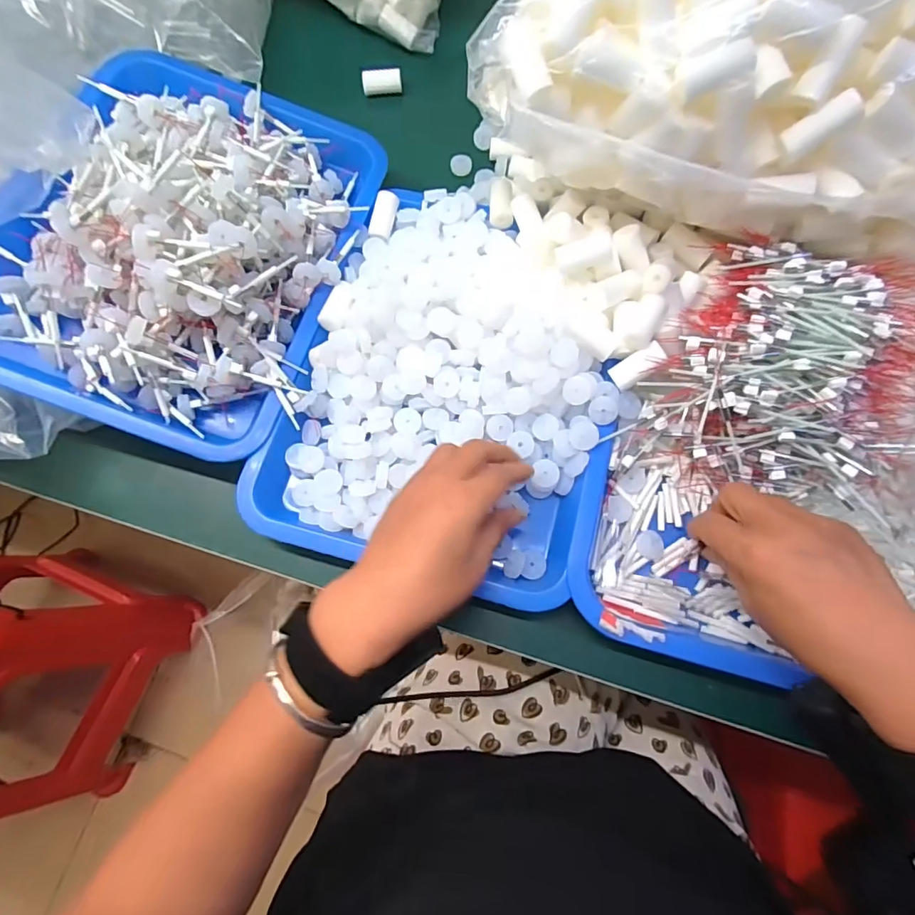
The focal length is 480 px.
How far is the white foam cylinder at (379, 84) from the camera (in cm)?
51.3
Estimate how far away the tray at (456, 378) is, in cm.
38.0
